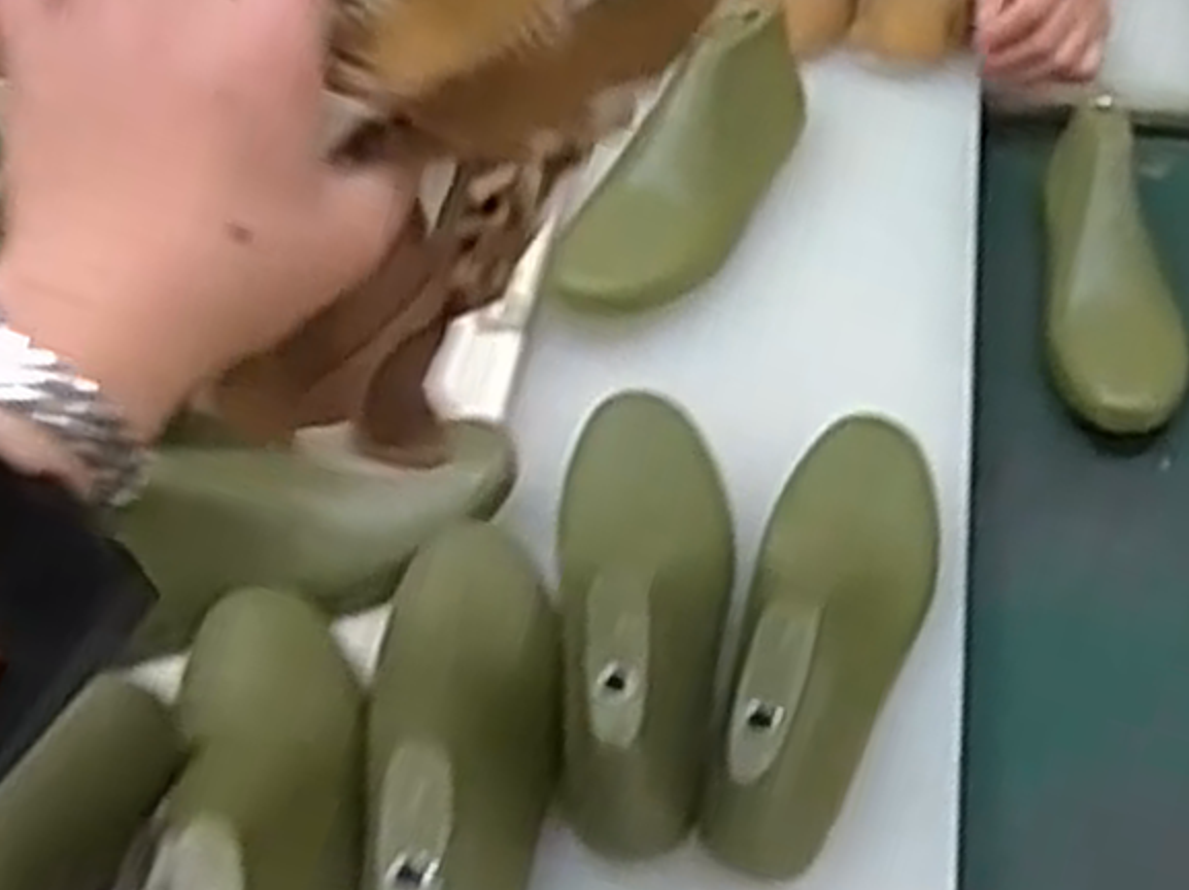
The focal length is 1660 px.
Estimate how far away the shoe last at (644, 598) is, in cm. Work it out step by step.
Endpoints: (641, 392), (641, 863)
Real span ≈ 20.3 cm
Span in pixels = 863 - 392 = 471 px
Depth = focal length × real span / span in pixels = 1660 × 20.3 / 471 = 71.5 cm
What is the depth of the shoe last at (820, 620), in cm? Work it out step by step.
Endpoints: (896, 424), (744, 877)
Real span ≈ 20.7 cm
Span in pixels = √((896 - 744)² + (877 - 424)²) = 478 px
Depth = focal length × real span / span in pixels = 1660 × 20.7 / 478 = 71.9 cm
